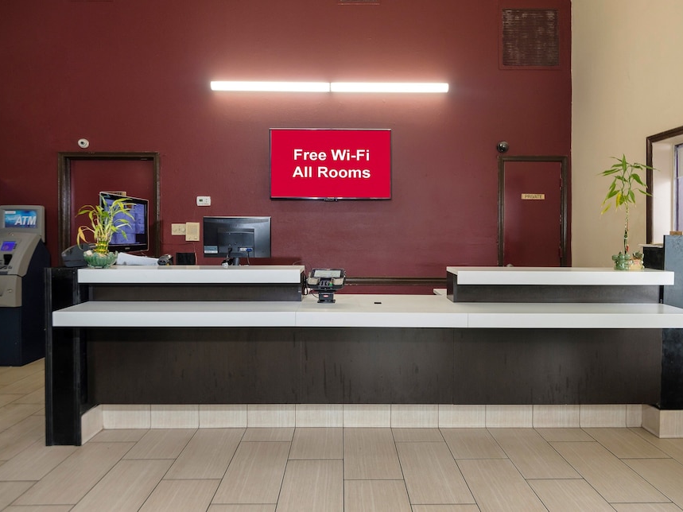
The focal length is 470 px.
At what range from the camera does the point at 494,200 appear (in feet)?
17.2

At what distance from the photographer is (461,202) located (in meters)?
5.24

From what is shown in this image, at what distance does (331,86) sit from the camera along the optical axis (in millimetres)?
5185

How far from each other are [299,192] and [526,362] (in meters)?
3.10

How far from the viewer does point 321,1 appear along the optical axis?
5.19 meters

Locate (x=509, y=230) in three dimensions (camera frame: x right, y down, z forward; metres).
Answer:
(1.90, -0.28, 5.25)

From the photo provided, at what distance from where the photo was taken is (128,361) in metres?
3.05

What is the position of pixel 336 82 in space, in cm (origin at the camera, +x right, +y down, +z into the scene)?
(-5, -192, 520)

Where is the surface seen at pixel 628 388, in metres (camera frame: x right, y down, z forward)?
(1.86, 0.86, 3.00)

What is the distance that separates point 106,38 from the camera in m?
5.20

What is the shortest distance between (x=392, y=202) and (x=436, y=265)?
87cm

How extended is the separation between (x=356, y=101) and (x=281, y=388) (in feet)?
11.2

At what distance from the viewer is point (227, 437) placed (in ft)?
9.85

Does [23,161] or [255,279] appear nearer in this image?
[255,279]

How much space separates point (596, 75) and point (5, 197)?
6413 millimetres

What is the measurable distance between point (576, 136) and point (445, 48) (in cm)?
174

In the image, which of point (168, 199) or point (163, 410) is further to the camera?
point (168, 199)

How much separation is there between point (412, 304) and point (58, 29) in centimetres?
501

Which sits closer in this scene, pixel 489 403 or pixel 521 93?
pixel 489 403

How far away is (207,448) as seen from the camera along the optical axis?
2858 mm

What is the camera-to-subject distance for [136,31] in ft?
17.0
